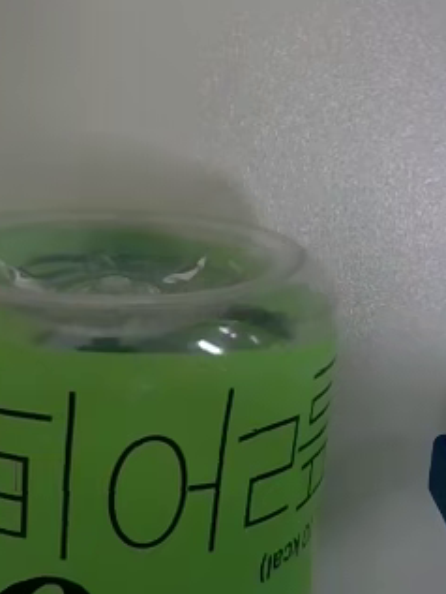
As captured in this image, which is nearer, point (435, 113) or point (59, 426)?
point (59, 426)

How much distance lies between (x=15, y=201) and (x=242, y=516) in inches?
2.88

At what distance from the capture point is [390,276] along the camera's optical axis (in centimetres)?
13.5

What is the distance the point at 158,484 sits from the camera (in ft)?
0.264

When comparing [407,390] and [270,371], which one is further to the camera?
[407,390]

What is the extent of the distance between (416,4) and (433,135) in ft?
0.072

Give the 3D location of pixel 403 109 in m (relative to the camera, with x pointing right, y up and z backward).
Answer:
(0.031, 0.032, -0.127)

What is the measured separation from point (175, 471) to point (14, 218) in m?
0.069

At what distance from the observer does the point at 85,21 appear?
123 mm

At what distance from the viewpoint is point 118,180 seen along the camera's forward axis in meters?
0.130

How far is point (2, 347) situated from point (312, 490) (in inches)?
1.80

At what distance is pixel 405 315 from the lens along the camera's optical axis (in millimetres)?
137

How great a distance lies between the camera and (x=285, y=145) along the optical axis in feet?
0.422

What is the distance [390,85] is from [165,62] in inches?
1.52

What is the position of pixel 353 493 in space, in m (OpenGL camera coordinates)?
(0.025, -0.038, -0.147)

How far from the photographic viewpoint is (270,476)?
88mm

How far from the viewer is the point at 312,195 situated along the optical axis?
0.131m

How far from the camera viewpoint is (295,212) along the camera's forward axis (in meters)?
0.132

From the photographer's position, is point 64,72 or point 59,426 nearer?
point 59,426

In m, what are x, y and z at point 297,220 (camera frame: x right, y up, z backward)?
(0.013, 0.014, -0.132)

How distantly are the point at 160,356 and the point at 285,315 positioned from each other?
0.182 ft
